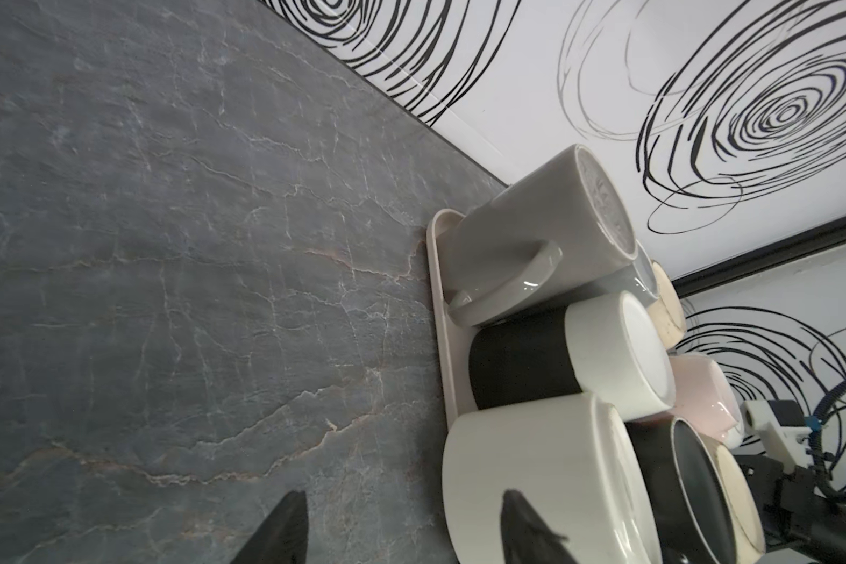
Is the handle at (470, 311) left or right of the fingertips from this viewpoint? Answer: Right
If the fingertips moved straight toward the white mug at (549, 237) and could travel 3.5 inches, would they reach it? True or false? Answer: False
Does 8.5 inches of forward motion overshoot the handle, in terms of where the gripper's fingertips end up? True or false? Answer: True
